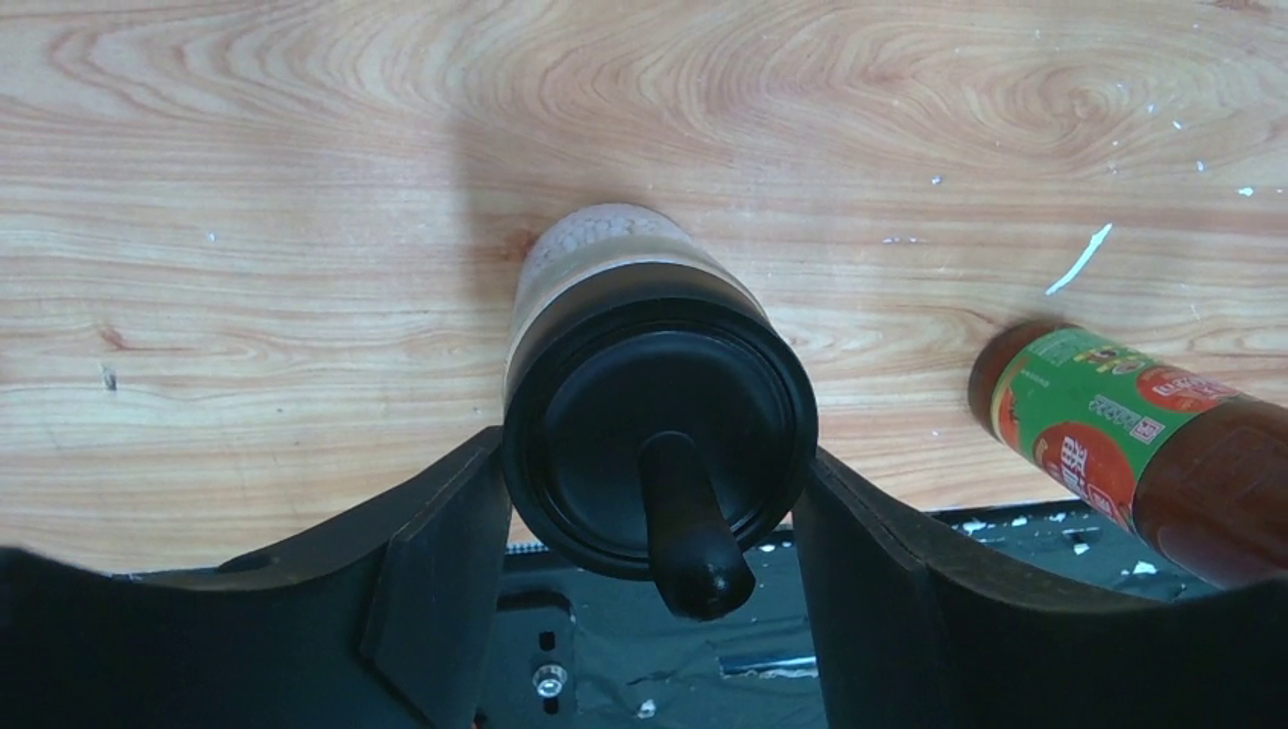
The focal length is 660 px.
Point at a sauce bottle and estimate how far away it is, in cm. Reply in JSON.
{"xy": [1156, 441], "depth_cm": 18.6}
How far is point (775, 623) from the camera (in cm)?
29.1
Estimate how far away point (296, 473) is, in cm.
22.9
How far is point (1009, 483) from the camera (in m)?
0.287
